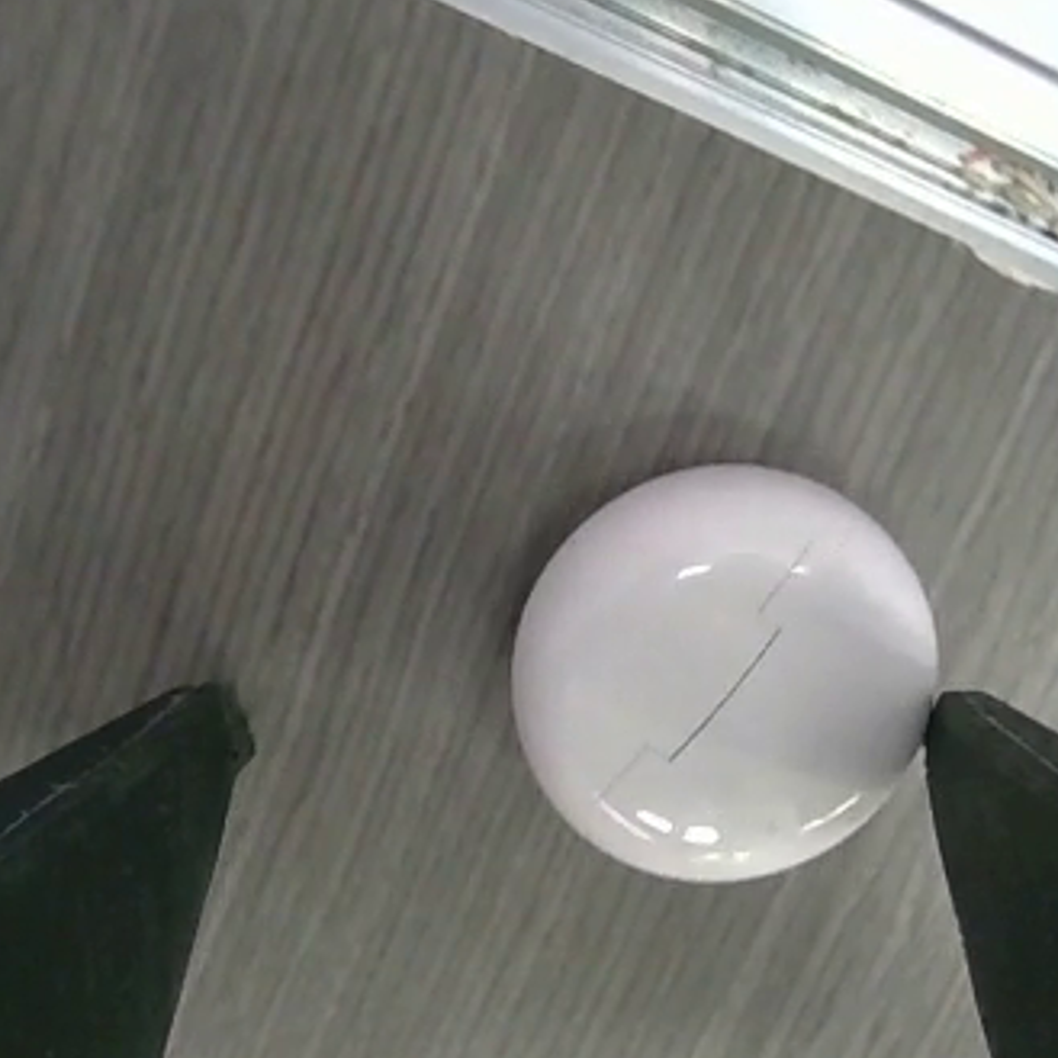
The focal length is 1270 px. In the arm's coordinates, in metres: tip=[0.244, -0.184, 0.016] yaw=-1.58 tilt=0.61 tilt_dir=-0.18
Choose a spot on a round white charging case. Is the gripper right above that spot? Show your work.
Round white charging case: pixel (728, 670)
Where the gripper would land: (575, 719)
Gap right in the image ≈ 0.017 m
Gap up in the image ≈ 0.008 m
Image right, in the arm's axes = (cos(yaw), sin(yaw)) = (cos(-1.58), sin(-1.58)) = (-0.009, -1.000)
Image up, in the arm's axes = (-sin(yaw), cos(yaw)) = (1.000, -0.009)
Move = gap right × image right + gap up × image up = 0.017 × (-0.009, -1.000) + 0.008 × (1.000, -0.009) = (0.008, -0.017) m
New position = tip + move = (0.244, -0.184) + (0.008, -0.017) = (0.252, -0.201) m
Length of the move = √(0.008² + (-0.017)²) = 0.019 m
Lined up (within 0.02 m)? 0.019 < 0.02, so yes
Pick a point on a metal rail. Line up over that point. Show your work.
Metal rail: pixel (869, 8)
Where the gripper would land: (575, 719)
Gap right in the image ≈ 0.039 m
Gap up in the image ≈ 0.082 m
Image right, in the arm's axes = (cos(yaw), sin(yaw)) = (cos(-1.58), sin(-1.58)) = (-0.009, -1.000)
Image up, in the arm's axes = (-sin(yaw), cos(yaw)) = (1.000, -0.009)
Move = gap right × image right + gap up × image up = 0.039 × (-0.009, -1.000) + 0.082 × (1.000, -0.009) = (0.082, -0.040) m
New position = tip + move = (0.244, -0.184) + (0.082, -0.040) = (0.326, -0.224) m
Length of the move = √(0.082² + (-0.040)²) = 0.091 m
Already lined up (within 0.02 m)? 0.091 ≥ 0.02, so no
